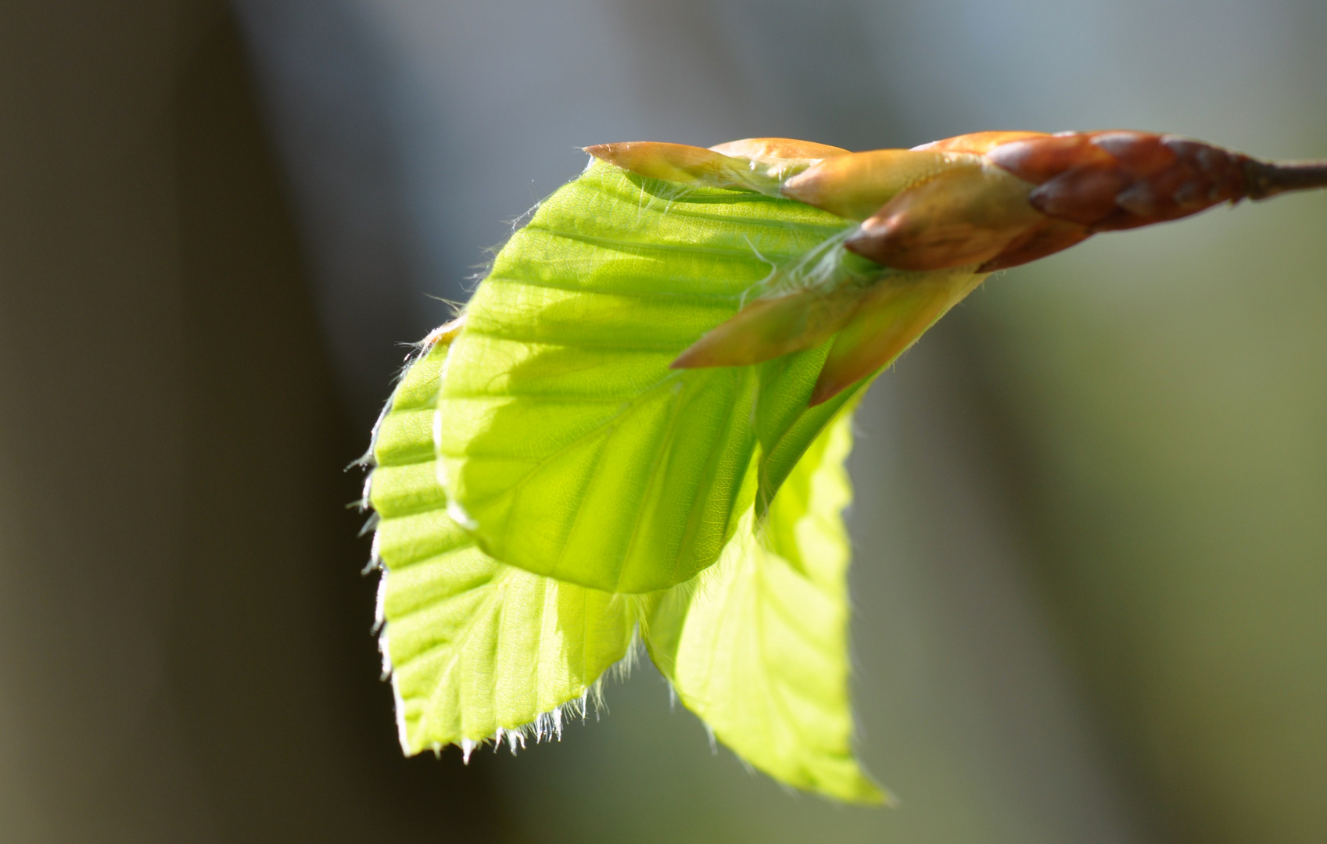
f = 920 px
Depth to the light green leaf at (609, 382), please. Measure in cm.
4.2 centimetres

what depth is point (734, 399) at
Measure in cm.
4.3 centimetres

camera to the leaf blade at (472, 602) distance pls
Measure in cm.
4.5 centimetres

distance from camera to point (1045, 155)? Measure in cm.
3.7 centimetres

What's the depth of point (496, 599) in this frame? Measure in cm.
4.6 centimetres

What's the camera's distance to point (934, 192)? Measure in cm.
3.9 centimetres

